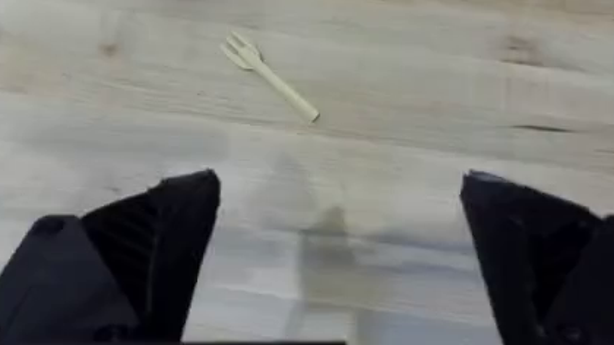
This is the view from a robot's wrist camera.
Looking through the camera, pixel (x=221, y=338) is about 475 millimetres away.
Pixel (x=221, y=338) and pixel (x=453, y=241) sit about 219 millimetres from each other.
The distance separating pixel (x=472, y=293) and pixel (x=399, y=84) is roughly 198 millimetres.
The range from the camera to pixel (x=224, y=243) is 480 millimetres.
